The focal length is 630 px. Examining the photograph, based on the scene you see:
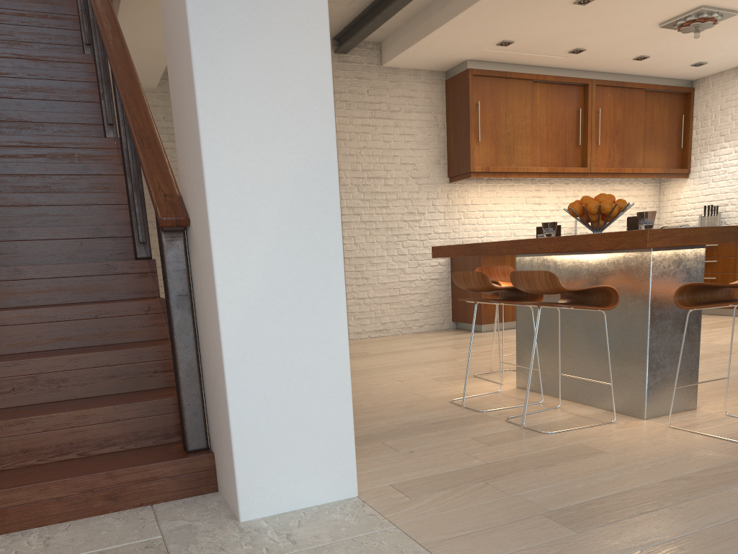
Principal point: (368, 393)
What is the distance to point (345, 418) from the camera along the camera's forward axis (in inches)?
89.2

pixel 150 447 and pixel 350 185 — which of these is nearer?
pixel 150 447

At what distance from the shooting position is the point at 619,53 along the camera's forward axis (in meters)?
6.55

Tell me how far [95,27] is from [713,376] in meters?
4.42

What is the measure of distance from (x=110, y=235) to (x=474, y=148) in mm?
4560

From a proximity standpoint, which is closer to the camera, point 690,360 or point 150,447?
point 150,447

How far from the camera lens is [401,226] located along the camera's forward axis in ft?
22.8

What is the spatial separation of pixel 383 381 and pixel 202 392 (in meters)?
2.19

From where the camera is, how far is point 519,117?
685 centimetres

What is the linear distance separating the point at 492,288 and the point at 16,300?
236cm

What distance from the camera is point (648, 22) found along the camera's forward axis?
18.6ft

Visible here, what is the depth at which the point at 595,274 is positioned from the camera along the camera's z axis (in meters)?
3.31

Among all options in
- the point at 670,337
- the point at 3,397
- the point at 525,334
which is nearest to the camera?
the point at 3,397

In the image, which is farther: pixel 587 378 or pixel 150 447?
pixel 587 378

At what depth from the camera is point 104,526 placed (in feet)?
7.21

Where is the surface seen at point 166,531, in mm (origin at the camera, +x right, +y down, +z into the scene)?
(-684, 463, 2126)

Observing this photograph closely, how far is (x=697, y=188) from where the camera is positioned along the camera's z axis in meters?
7.96

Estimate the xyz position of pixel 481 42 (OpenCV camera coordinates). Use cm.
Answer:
(107, -334, 598)

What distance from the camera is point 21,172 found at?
350cm

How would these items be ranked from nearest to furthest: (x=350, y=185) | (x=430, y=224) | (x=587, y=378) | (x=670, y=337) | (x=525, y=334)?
(x=670, y=337), (x=587, y=378), (x=525, y=334), (x=350, y=185), (x=430, y=224)

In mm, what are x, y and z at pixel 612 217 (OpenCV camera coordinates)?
(1321, -956, 3402)

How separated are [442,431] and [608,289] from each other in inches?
41.3

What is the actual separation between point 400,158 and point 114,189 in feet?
12.6
